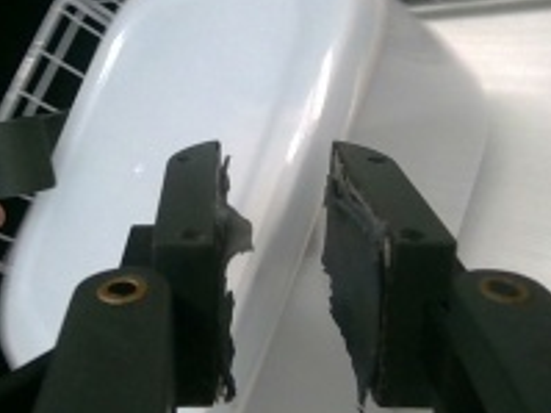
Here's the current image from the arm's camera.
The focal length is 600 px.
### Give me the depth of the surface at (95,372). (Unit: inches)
Estimated at 2.3in.

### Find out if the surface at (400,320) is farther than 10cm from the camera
no

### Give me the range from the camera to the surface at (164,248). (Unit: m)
0.078m, roughly.

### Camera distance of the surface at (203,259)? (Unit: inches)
3.1in.

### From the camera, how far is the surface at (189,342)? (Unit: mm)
Looks like 83mm.

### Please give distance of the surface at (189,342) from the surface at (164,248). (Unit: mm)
Estimated: 14mm.

